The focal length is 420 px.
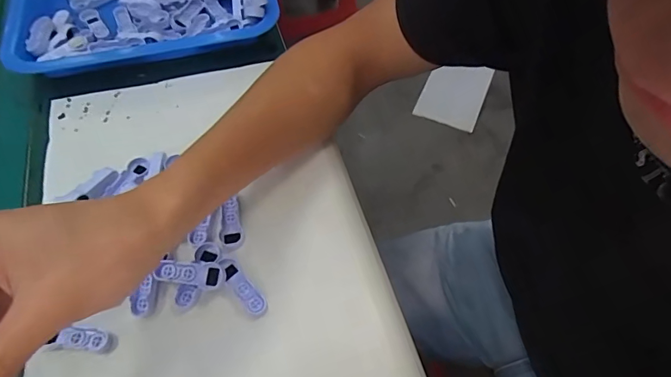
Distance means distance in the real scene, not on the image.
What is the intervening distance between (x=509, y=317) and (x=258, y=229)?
0.960 feet

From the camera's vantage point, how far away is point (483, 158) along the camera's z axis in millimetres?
1174

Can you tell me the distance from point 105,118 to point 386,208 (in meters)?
0.85

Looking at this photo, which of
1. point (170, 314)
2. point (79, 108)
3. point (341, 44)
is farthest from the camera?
point (79, 108)

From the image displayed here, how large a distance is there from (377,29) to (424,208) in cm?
85.5

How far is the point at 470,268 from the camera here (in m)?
0.49

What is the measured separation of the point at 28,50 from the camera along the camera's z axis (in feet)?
1.35

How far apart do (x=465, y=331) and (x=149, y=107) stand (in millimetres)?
410

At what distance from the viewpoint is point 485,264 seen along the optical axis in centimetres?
48.1

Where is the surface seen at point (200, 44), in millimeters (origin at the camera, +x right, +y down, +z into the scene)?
(-131, -139, 411)

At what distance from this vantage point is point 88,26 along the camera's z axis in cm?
45.2

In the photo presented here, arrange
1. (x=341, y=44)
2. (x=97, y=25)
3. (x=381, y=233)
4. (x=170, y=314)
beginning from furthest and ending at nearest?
1. (x=381, y=233)
2. (x=97, y=25)
3. (x=341, y=44)
4. (x=170, y=314)

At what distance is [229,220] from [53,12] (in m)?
0.32

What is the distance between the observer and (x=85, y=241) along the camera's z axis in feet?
0.64

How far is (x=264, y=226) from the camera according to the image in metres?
0.34

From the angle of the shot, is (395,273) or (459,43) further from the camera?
(395,273)

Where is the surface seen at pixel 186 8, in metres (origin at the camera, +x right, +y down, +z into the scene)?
(-0.159, -0.192, 0.454)

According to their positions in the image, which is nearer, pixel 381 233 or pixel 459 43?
pixel 459 43

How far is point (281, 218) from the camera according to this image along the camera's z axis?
1.133 ft

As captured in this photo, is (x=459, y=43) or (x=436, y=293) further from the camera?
(x=436, y=293)

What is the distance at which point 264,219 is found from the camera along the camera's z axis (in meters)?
0.34

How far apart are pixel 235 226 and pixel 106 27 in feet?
0.93

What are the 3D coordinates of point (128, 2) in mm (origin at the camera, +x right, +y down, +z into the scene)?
(-224, -202, 459)
